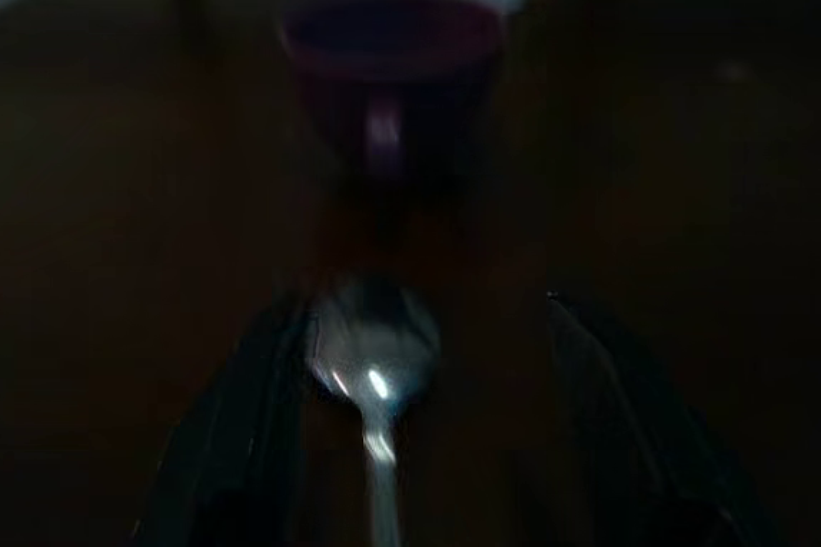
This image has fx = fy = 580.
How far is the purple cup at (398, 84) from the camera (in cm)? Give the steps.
Actual size ≈ 7.2 cm
Edges: (302, 100), (493, 70)
Size in the image = √((493 − 302)² + (100 − 70)²) = 193 px
Depth = focal length × actual size ÷ size in the image = 580 × 7.2 ÷ 193 = 21.6 cm
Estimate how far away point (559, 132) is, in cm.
27.9
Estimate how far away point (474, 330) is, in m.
0.18
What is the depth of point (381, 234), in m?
0.22
